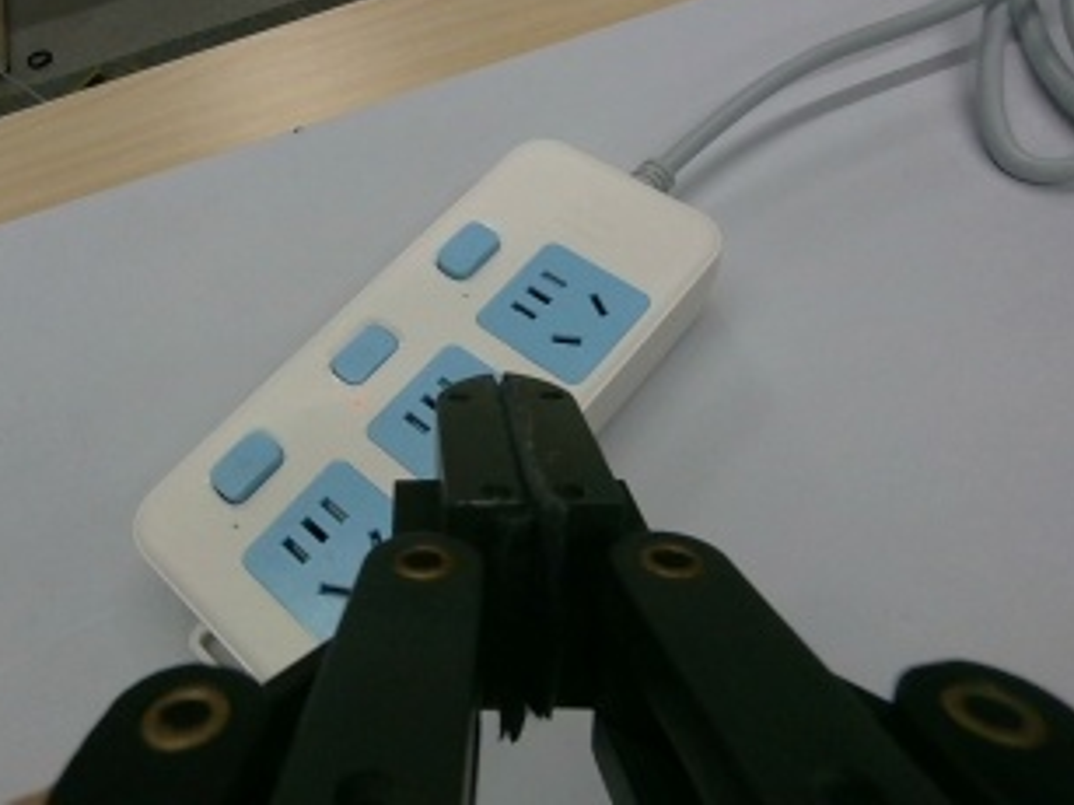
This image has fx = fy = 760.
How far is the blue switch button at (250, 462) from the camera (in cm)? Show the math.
Physical size: about 1.8 cm
Opposite edges: (220, 493), (274, 439)
Apparent size = sqrt((274 - 220)^2 + (493 - 439)^2) = 76 px
Depth = focal length * physical size / apparent size = 760 * 1.8 / 76 = 18.0 cm
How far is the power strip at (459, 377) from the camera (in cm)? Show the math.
Physical size: about 16.3 cm
Opposite edges: (201, 620), (655, 194)
Apparent size = sqrt((655 - 201)^2 + (620 - 194)^2) = 623 px
Depth = focal length * physical size / apparent size = 760 * 16.3 / 623 = 19.9 cm
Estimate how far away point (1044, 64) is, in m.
0.252
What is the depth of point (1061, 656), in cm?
17.4
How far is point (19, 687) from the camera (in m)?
0.197
